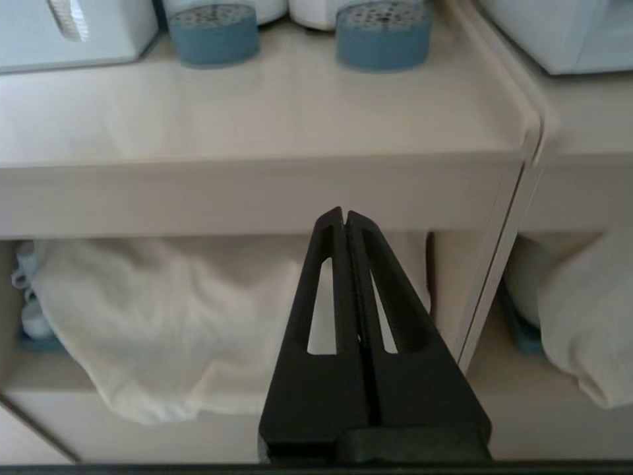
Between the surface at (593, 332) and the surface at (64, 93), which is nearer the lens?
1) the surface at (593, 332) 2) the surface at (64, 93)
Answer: 2) the surface at (64, 93)
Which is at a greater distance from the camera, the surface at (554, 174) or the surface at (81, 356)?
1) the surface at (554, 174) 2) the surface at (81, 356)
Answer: 2) the surface at (81, 356)
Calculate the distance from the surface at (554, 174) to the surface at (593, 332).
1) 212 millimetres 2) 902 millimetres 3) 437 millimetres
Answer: 3) 437 millimetres
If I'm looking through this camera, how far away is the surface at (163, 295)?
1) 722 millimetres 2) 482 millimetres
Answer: 1) 722 millimetres
